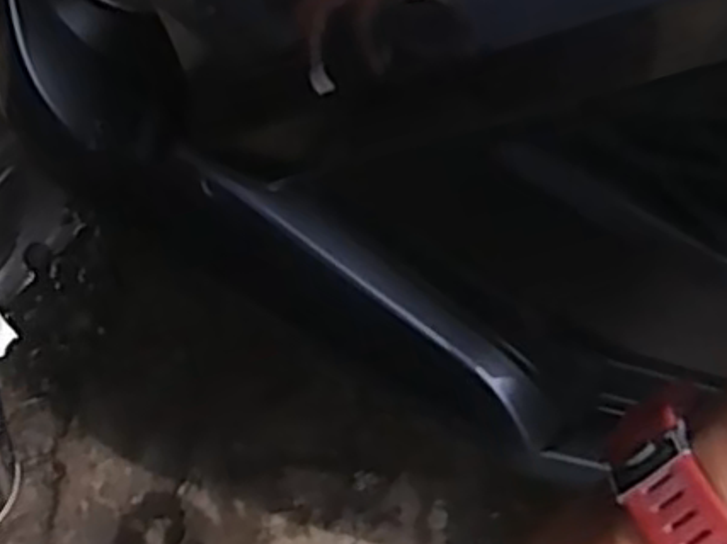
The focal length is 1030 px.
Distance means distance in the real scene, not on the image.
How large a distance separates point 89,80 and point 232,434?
42.5 centimetres

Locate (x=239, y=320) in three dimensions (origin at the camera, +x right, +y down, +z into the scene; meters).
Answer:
(-0.121, 0.047, 0.996)

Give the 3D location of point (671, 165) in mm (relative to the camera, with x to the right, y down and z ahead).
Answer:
(115, -40, 392)

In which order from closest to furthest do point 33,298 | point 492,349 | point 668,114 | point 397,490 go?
1. point 668,114
2. point 492,349
3. point 397,490
4. point 33,298

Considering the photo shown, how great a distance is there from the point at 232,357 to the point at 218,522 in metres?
0.161

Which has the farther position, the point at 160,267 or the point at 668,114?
the point at 160,267

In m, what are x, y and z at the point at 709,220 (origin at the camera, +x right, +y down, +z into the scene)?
(0.135, -0.020, 0.410)

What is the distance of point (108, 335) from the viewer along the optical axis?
999mm

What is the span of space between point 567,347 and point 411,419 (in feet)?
1.214

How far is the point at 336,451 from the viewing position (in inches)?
36.14

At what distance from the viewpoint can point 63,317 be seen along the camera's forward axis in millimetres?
1015

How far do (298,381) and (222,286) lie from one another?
13.2 cm

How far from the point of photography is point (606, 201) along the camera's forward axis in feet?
1.433

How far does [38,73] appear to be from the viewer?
61.7 centimetres

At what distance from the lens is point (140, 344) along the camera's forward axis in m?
0.995

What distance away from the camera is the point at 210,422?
3.122ft

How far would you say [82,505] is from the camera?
90.7cm

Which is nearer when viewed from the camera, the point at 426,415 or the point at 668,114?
the point at 668,114

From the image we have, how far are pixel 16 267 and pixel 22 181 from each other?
0.104 meters

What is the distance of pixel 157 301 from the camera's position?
101.5cm

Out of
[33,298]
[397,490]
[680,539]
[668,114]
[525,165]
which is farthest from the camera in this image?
[33,298]

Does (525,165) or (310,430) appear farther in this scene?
(310,430)
